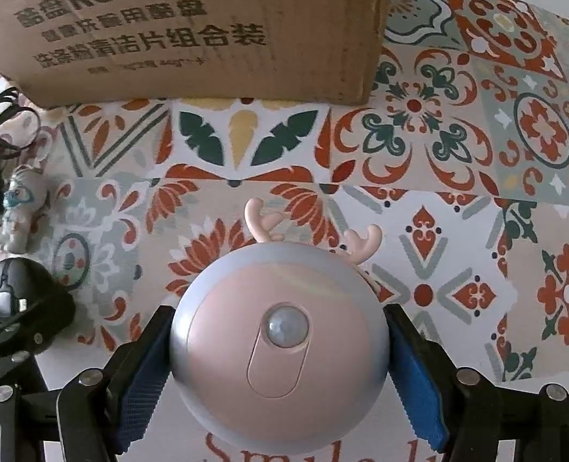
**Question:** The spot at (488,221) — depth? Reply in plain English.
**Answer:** Around 0.144 meters.

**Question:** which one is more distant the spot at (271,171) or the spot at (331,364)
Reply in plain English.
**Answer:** The spot at (271,171).

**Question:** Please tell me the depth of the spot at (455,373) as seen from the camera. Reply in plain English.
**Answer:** It's 0.074 meters away.

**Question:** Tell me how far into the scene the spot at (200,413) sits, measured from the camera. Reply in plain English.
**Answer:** It's roughly 0.088 meters from the lens.

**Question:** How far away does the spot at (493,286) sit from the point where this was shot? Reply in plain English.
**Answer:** 0.136 meters, roughly.

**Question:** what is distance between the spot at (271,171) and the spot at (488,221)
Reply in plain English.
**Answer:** Roughly 0.112 meters in a straight line.

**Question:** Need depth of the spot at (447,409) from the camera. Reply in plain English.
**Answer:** I'd estimate 0.064 meters.

